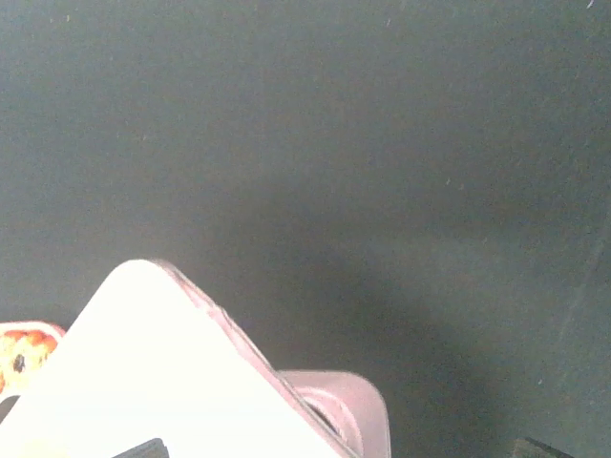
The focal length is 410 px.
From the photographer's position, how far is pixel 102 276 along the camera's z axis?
266 millimetres

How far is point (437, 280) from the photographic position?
187 mm

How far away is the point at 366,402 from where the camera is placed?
17.4 cm

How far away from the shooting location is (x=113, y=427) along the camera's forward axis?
161 mm

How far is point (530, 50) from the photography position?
0.188 meters

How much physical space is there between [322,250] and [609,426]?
0.465 feet

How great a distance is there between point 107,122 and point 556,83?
0.895ft

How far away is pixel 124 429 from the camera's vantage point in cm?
15.8

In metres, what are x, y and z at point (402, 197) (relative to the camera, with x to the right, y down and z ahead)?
(0.048, -0.015, 0.200)

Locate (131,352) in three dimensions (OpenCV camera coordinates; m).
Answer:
(-0.066, 0.047, 0.161)

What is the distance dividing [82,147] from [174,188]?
90mm

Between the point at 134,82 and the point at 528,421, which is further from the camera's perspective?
the point at 134,82

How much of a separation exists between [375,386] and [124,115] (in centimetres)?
23.5

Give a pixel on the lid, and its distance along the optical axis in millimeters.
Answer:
(153, 383), 155 millimeters

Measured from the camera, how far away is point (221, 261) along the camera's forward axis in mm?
234

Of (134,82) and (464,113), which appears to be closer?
(464,113)

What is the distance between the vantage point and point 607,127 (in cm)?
17.0
